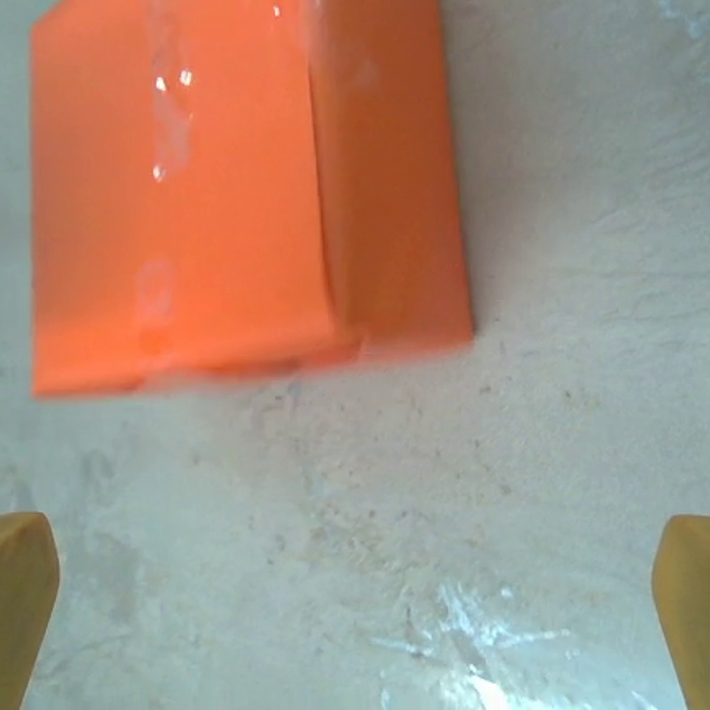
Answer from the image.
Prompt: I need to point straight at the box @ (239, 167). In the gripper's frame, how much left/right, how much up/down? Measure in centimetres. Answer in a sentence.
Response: Move 3.1cm to the left and 2.9cm up.

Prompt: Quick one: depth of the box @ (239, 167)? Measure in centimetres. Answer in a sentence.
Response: It's 17.2cm away.

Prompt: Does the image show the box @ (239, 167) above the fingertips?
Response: Yes.

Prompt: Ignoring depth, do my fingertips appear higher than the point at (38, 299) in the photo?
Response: No.

